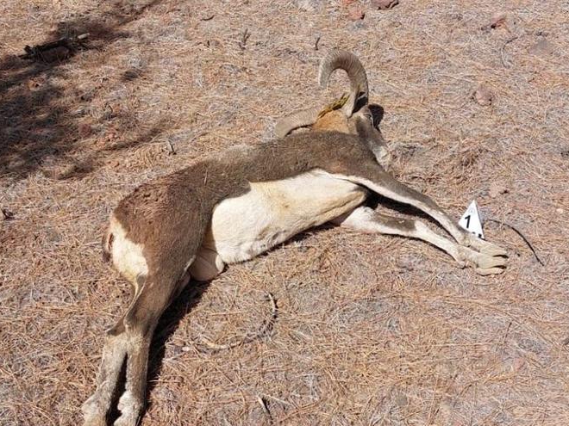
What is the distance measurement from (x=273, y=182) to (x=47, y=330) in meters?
1.87

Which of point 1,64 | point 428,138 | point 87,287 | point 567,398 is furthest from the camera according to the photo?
point 1,64

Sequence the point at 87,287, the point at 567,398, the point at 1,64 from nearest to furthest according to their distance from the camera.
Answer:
the point at 567,398, the point at 87,287, the point at 1,64

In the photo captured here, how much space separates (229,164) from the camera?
15.6ft

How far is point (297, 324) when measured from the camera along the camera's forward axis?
14.2ft

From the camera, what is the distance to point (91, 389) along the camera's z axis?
3891 millimetres

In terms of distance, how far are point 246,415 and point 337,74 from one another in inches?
165

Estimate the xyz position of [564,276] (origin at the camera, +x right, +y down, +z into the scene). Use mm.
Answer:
(1974, 450, 4486)

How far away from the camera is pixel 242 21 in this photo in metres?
7.65

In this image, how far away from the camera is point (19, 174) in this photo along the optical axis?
5540 mm

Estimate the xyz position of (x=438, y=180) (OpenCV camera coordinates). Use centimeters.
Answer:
(131, -28, 546)

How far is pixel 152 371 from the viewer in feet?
13.3

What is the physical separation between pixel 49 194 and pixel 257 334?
226cm

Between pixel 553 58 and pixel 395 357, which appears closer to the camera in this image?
pixel 395 357

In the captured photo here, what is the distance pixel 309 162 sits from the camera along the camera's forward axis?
199 inches

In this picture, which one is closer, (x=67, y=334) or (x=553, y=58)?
(x=67, y=334)

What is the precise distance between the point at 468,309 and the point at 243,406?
1660 millimetres

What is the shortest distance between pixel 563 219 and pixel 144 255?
316 cm

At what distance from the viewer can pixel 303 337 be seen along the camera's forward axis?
4.22 metres

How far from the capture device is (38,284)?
14.9 feet

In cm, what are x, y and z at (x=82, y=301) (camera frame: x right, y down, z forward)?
(-138, 61, 444)

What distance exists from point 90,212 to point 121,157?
79cm
